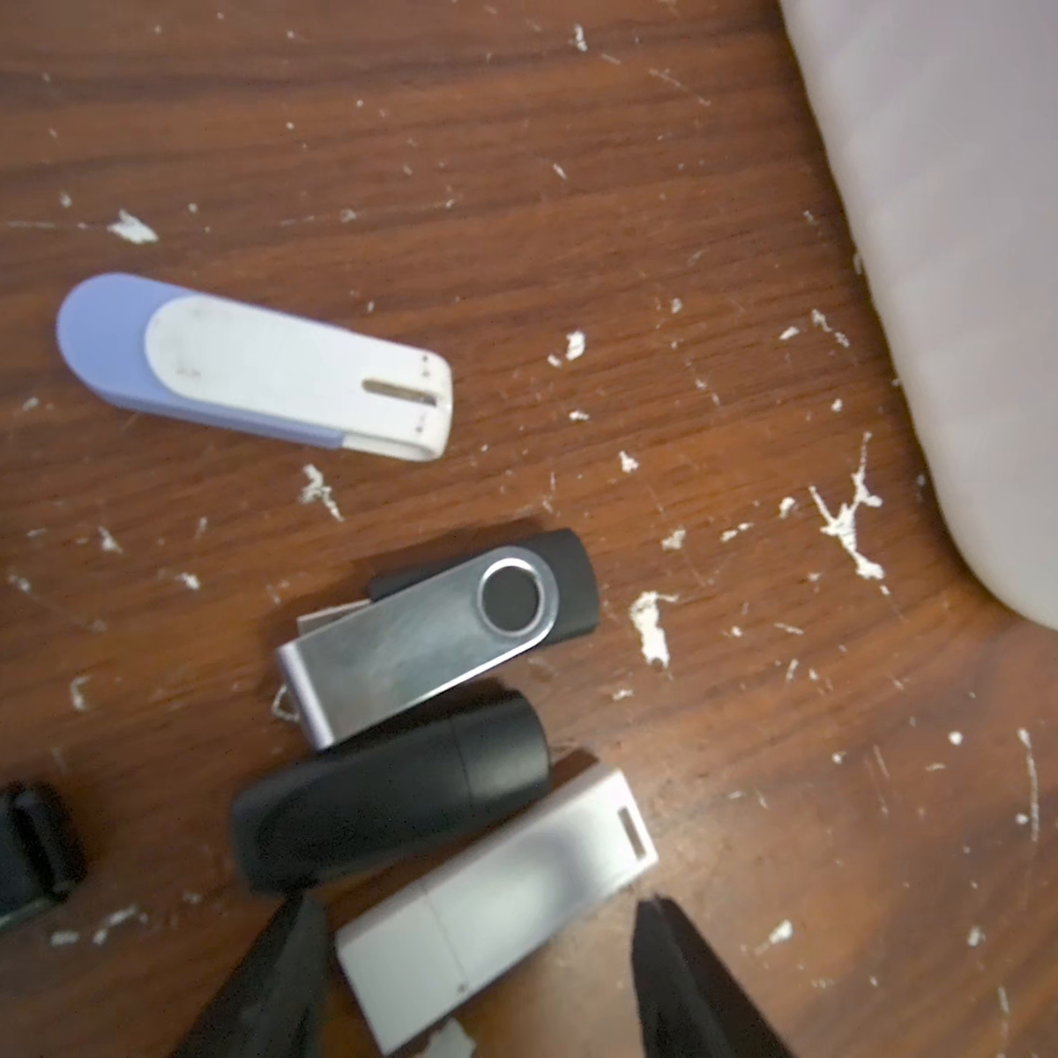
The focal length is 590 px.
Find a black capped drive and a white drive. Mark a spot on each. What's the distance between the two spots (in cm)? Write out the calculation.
Black capped drive: pixel (387, 807), depth ~ 9.3 cm
White drive: pixel (497, 896), depth ~ 10.0 cm
Offset across the image ~ 2.4 cm
Depth offset = 10.0 - 9.3 = 0.7 cm
Straight-line distance = sqrt(offset across the image**2 + depth offset**2) = sqrt(2.4**2 + 0.7**2) = 2.5 cm
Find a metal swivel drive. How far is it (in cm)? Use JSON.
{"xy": [435, 630], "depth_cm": 9.6}
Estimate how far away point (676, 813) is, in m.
0.119
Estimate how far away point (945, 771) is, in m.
0.143
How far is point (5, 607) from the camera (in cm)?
9.0
